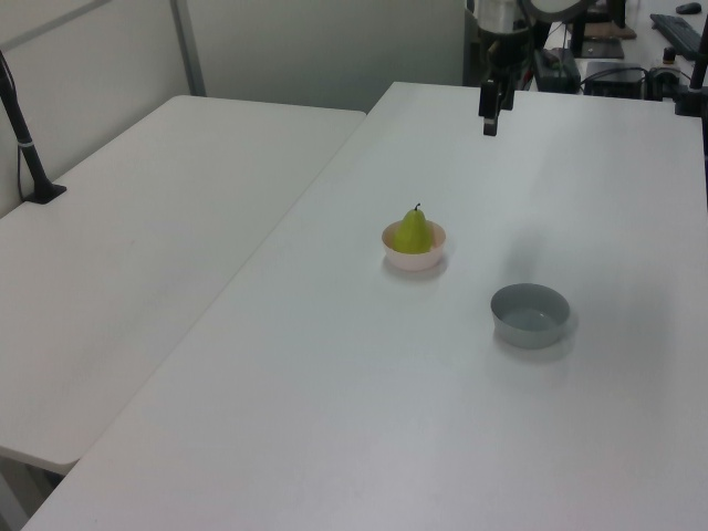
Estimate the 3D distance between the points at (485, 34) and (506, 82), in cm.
8.3
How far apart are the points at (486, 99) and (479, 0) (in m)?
0.145
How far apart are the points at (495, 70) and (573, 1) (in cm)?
20.8
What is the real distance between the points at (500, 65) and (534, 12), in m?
0.159
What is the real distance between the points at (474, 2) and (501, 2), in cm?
7.8
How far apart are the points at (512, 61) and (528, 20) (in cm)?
6.5
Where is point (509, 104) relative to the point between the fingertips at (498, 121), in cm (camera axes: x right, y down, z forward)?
2.3, -3.3, 1.9
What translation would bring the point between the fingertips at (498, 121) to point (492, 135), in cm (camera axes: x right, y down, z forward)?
-1.7, 3.1, -3.5
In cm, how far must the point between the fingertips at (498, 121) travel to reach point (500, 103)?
7.3
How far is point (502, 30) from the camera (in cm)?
100.8
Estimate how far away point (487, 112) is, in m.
1.073
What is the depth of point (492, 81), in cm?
105.2
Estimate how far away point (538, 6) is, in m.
0.879
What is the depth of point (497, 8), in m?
0.989
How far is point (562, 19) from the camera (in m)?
0.891
